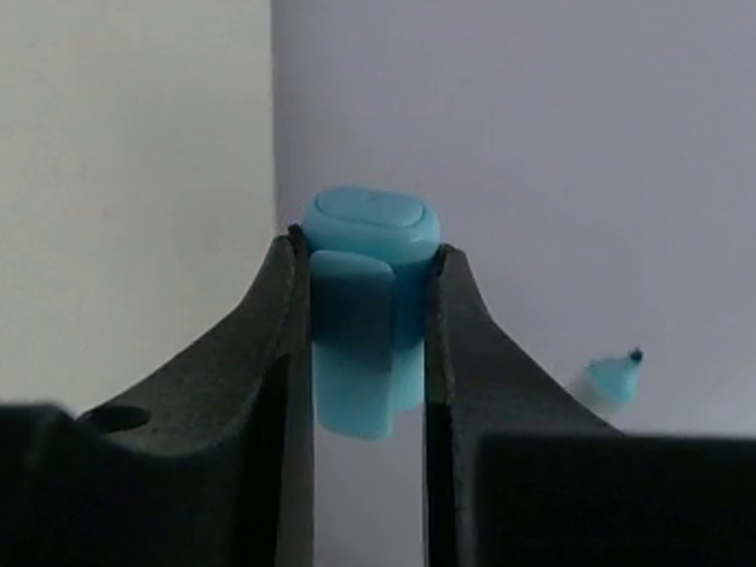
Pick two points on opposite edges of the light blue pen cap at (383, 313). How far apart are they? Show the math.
Actual size ≈ 1.4 cm
Opposite edges: (313, 313), (425, 313)
Size in pixels = 425 − 313 = 112 px
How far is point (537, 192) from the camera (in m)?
0.822
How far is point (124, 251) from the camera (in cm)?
60.6
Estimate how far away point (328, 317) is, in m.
0.105
